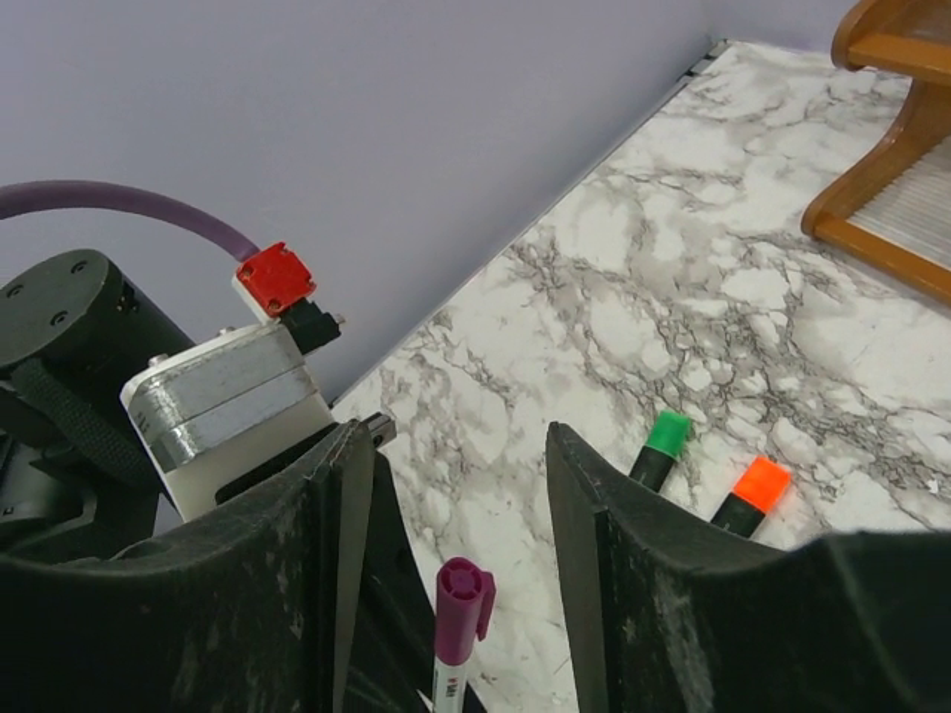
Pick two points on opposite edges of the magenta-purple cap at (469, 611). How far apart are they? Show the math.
Actual span ≈ 1.5 cm
Opposite edges: (436, 611), (491, 611)
Span in the image = 491 - 436 = 55 px
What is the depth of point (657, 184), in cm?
62.3
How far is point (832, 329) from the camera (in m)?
0.450
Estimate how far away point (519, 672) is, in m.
0.436
